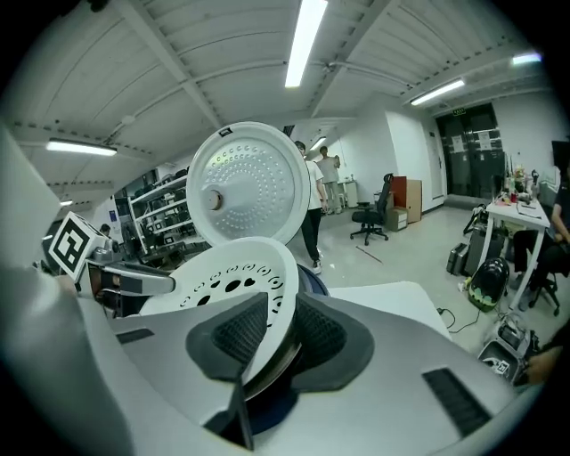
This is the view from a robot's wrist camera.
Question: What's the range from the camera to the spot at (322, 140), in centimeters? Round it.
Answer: Its depth is about 375 centimeters.

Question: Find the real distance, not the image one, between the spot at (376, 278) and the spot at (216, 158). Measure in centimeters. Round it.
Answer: roughly 173 centimeters

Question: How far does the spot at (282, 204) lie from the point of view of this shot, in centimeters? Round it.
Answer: I'd say 25 centimeters.

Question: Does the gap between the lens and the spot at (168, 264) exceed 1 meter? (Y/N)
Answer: Y

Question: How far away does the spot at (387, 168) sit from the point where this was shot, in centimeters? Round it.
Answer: The depth is 228 centimeters.

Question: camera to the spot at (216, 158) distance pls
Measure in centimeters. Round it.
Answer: About 25 centimeters from the camera.

